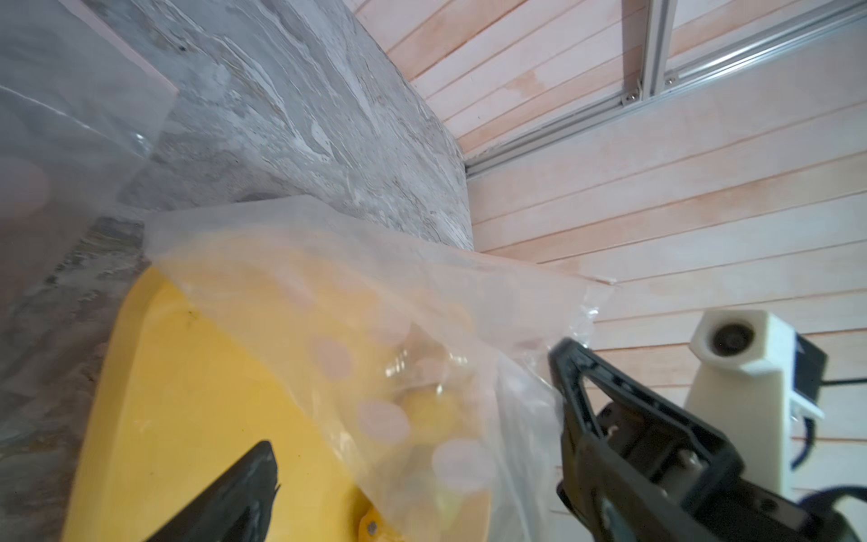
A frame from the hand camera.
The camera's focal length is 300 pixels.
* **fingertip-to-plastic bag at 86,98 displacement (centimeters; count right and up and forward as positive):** -19, 10, 13
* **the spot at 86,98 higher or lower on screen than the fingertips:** higher
